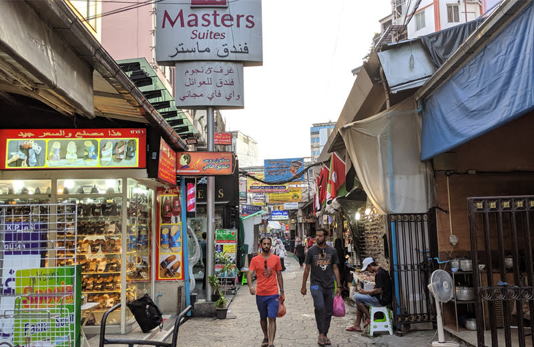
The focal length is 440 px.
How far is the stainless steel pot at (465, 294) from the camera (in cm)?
746.5
